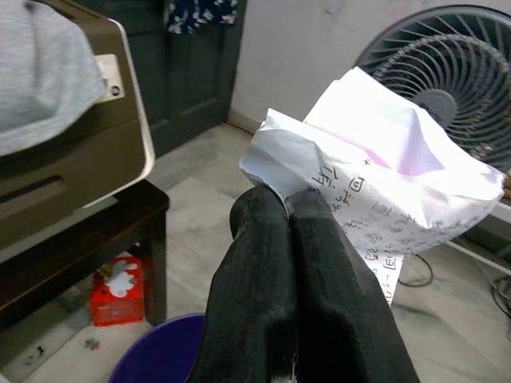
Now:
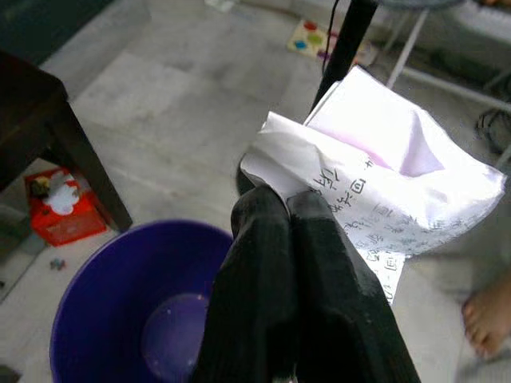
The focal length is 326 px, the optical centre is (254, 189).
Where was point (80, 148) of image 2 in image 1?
[158, 244]
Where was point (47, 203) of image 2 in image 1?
[107, 284]
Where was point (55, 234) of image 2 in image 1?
[101, 314]
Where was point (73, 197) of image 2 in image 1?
[128, 283]
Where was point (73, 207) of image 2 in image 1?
[126, 292]
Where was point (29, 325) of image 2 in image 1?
out of view
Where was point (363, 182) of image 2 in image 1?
moved
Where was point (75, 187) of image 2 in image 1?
[132, 276]
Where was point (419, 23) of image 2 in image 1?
hidden
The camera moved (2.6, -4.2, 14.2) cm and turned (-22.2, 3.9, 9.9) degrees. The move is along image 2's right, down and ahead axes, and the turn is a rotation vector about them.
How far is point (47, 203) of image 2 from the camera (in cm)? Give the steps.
Match in image 1: (107, 284)
Lens distortion: small
Corrected for the turn = (107, 284) rotated by (22.2, -3.9, -9.9) degrees = (95, 182)
Shift in x = 95 - 47 = 48 px
Pixels from centre = 95 - 254 = -159 px
Depth = (focal length * move right - pixels from centre * move ahead) / shift = (326 * 2.6 - (-159) * 14.2) / 48 = (847.6 - (-2257.8)) / 48 = 3105.4 / 48 = 64.7 cm
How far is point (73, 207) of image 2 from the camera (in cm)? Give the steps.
Match in image 1: (126, 292)
Lens distortion: small
Corrected for the turn = (126, 292) rotated by (22.2, -3.9, -9.9) degrees = (116, 186)
Shift in x = 116 - 73 = 43 px
Pixels from centre = 116 - 254 = -138 px
Depth = (focal length * move right - pixels from centre * move ahead) / shift = (326 * 2.6 - (-138) * 14.2) / 43 = (847.6 - (-1959.6)) / 43 = 2807.2 / 43 = 65.3 cm
